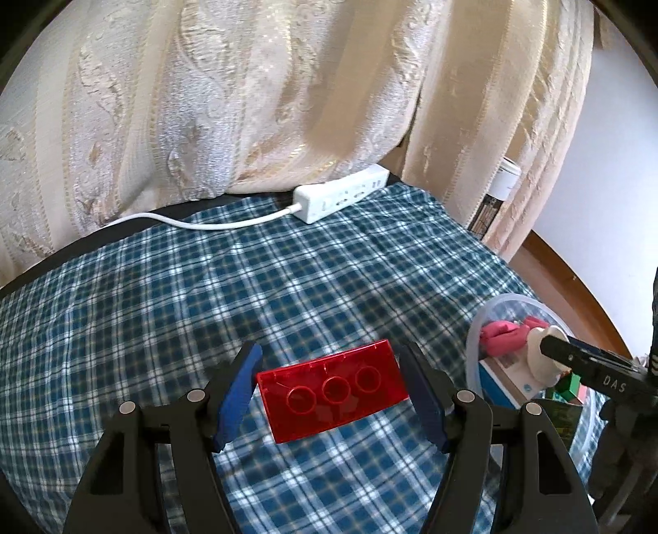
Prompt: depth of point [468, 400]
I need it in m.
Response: 0.069 meters

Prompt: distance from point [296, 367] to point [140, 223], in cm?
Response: 33.1 centimeters

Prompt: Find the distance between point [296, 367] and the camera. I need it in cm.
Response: 10.6 centimeters

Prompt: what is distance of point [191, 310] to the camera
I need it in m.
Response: 0.214 meters

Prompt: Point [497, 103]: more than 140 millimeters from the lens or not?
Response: yes

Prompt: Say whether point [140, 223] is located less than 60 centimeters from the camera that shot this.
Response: yes

